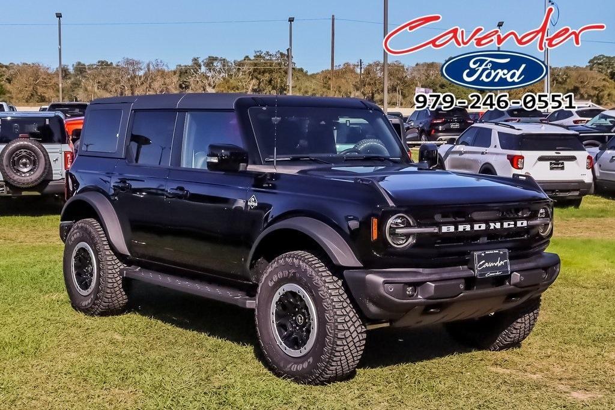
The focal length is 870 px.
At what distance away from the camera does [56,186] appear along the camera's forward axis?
1479 cm

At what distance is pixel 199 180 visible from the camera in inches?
259

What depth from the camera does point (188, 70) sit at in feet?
183

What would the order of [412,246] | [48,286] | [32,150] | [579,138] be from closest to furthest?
[412,246] → [48,286] → [32,150] → [579,138]

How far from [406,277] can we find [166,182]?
2.45 meters

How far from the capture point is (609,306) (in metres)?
8.03

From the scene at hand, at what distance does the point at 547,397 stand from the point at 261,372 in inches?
73.2

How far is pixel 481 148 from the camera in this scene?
18.1m

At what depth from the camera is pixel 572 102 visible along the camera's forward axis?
40312 millimetres

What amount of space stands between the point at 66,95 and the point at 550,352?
77072 mm

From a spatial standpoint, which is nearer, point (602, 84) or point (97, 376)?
point (97, 376)

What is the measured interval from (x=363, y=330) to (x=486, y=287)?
32.3 inches

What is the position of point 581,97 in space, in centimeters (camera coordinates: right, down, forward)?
(2304, -905, 7338)

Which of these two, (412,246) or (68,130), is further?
(68,130)

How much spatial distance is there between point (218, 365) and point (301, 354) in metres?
0.76

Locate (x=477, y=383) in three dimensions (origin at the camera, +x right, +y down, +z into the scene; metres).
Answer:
(1.11, 1.17, 5.68)

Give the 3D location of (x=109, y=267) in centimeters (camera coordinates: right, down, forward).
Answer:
(-168, 53, 739)

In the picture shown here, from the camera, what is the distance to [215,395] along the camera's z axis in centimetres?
537

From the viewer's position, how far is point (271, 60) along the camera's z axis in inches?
768

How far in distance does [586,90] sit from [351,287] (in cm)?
7286

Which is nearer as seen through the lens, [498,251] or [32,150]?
[498,251]

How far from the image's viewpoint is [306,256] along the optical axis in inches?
221

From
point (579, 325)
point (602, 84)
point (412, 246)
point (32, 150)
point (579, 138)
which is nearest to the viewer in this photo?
point (412, 246)
